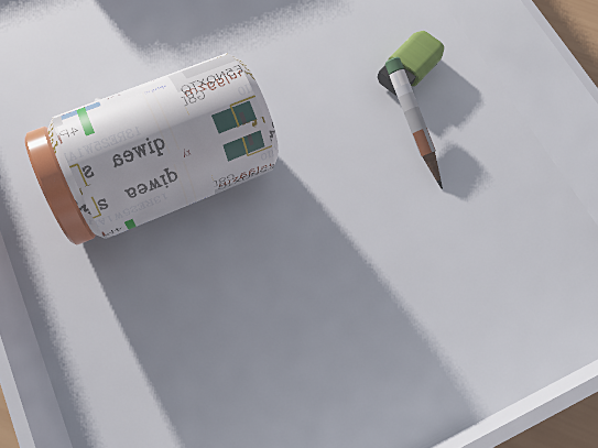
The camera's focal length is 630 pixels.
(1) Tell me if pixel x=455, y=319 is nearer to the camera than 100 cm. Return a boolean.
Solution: True
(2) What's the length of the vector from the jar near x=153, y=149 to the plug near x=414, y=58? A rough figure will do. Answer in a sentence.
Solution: The straight-line distance between the jar near x=153, y=149 and the plug near x=414, y=58 is 22 cm.
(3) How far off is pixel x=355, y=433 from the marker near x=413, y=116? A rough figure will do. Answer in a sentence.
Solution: Between the marker near x=413, y=116 and pixel x=355, y=433, the distance is 22 cm.
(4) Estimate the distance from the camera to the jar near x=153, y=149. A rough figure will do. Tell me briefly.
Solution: The depth of the jar near x=153, y=149 is 37 cm.
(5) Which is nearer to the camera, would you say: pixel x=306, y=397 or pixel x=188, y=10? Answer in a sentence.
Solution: In this photo, of pixel x=306, y=397 and pixel x=188, y=10, the one closer to the camera is pixel x=306, y=397.
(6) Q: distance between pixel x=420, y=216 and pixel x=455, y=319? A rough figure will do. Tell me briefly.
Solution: The 3D distance between pixel x=420, y=216 and pixel x=455, y=319 comes to 8 cm.
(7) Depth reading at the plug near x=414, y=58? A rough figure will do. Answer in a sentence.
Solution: Looking through the camera, the plug near x=414, y=58 is about 48 cm away.
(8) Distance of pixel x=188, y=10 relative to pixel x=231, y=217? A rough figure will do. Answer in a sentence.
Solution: Measured in 3D, the distance from pixel x=231, y=217 to pixel x=188, y=10 is 18 cm.
